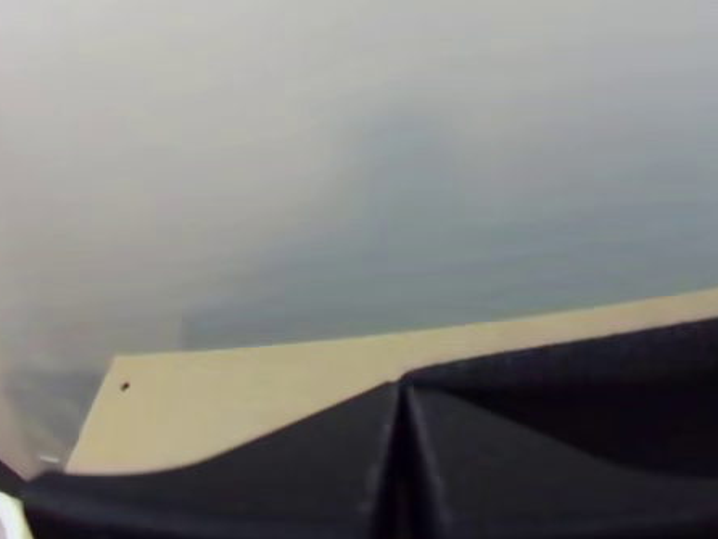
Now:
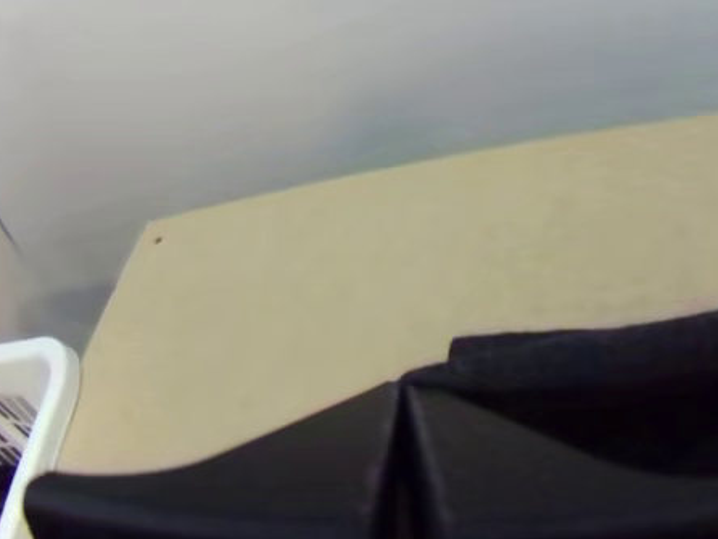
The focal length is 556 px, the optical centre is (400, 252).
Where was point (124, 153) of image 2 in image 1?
[102, 251]
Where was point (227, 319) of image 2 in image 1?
hidden
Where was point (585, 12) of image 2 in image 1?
[643, 125]
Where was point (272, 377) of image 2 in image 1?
out of view
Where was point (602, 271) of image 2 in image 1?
hidden
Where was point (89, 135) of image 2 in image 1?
[63, 228]
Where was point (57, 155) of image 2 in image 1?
[31, 243]
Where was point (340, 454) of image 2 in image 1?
on the gripper
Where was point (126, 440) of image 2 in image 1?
out of view
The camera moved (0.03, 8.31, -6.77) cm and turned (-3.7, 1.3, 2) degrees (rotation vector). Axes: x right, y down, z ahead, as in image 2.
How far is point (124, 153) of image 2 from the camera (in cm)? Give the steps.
In image 1: (102, 251)
Lens distortion: too large to triangulate
Depth by eye ~ 52.5 cm
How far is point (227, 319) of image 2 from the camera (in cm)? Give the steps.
In image 1: hidden, so can't triangulate
Depth by eye ~ 30.5 cm
